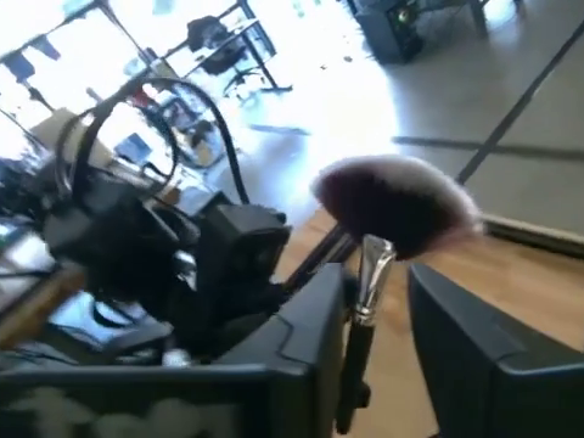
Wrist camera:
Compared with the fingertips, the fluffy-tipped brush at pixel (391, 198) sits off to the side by 9 mm to the right.
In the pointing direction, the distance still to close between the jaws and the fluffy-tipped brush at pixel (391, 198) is 61 mm.
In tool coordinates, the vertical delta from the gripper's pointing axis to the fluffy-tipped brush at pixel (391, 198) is 5 mm up.
